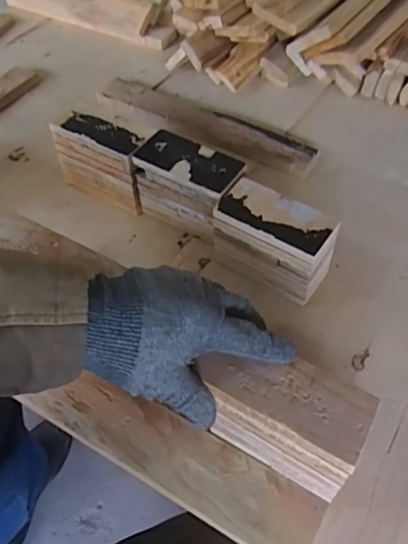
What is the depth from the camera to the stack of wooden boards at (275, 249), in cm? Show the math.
Opposite edges: (214, 208), (328, 270)
Actual size parallel to the image plane ≈ 14.2 cm
Apparent size = √((328 − 214)² + (270 − 208)²) = 130 px
Focal length ≈ 490 px
Distance from the camera = focal length × actual size / apparent size = 490 × 14.2 / 130 = 53.5 cm
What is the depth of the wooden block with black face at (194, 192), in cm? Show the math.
Opposite edges: (132, 156), (222, 195)
Actual size parallel to the image plane ≈ 11.6 cm
Apparent size = √((222 − 132)² + (195 − 156)²) = 98 px
Distance from the camera = focal length × actual size / apparent size = 490 × 11.6 / 98 = 58.0 cm
